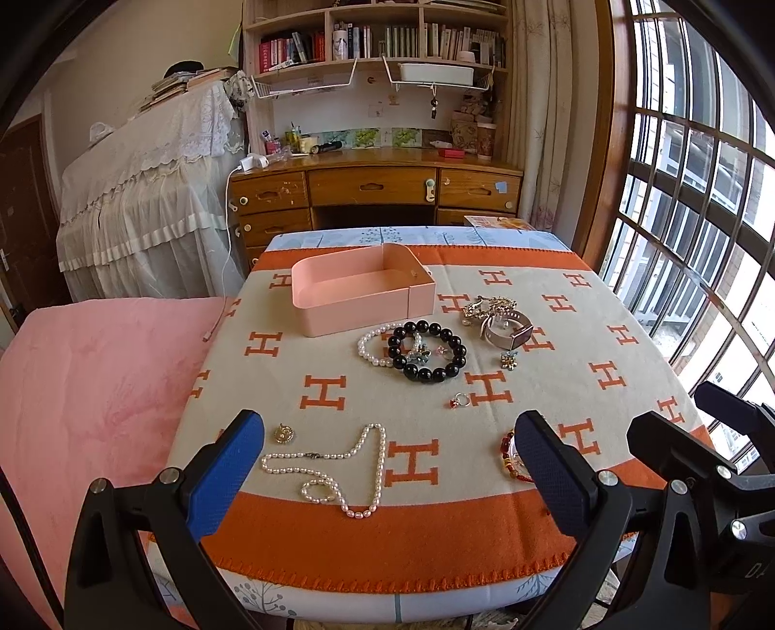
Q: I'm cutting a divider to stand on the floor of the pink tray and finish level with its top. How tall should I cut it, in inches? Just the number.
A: 1.7
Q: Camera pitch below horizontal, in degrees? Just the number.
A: 39
